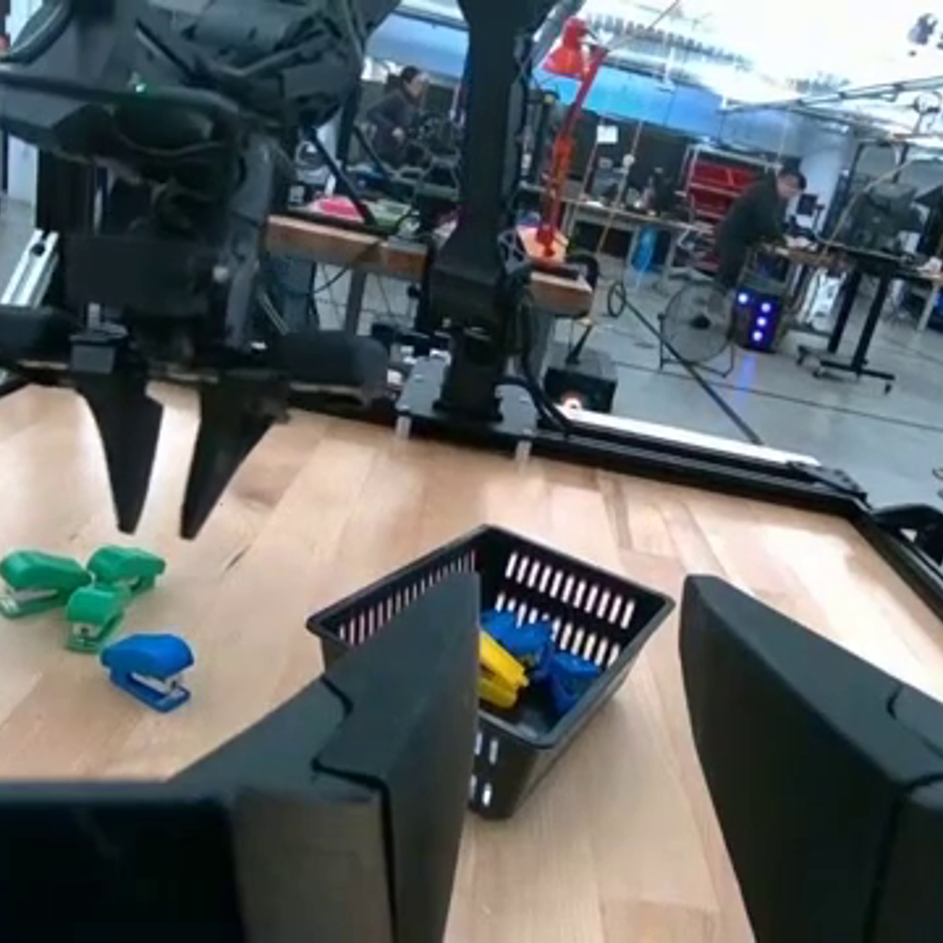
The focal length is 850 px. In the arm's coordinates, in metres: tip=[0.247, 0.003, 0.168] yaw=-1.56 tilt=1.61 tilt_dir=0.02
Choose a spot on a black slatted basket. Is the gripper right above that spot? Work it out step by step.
Black slatted basket: at (540, 585)
Going straight down, the gripper lands: below the image
Offset right in the image: about 0.035 m
Offset up in the image: about 0.313 m
Image right, in the arm's axes = (cos(yaw), sin(yaw)) = (cos(-1.56), sin(-1.56)) = (0.011, -1.000)
Image up, in the arm's axes = (-sin(yaw), cos(yaw)) = (1.000, 0.011)
Move = offset right * image right + offset up * image up = 0.035 * (0.011, -1.000) + 0.313 * (1.000, 0.011) = (0.313, -0.032) m
New position = tip + move = (0.247, 0.003) + (0.313, -0.032) = (0.560, -0.029) m
Distance to move = sqrt(0.313^2 + (-0.032)^2) = 0.315 m
Lined up (within 0.02 m)? 0.315 >= 0.02, so no
